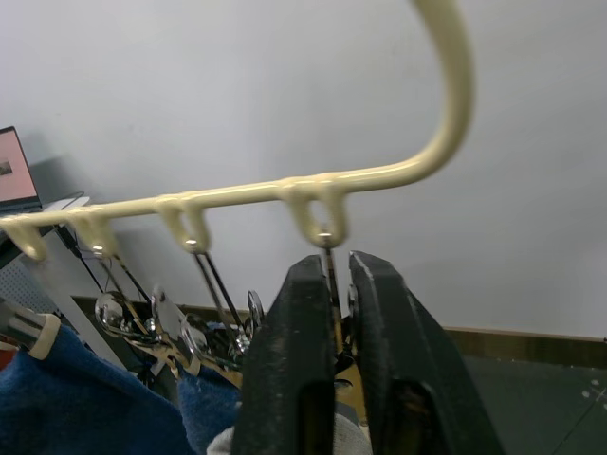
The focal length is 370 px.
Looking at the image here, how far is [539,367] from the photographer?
36.13 inches

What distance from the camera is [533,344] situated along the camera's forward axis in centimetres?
90.3

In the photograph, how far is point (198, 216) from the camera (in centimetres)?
11.9

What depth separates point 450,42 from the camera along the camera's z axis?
81mm

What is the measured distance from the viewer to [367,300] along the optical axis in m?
0.077

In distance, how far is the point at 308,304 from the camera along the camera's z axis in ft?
0.242

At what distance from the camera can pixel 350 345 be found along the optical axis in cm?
9.0
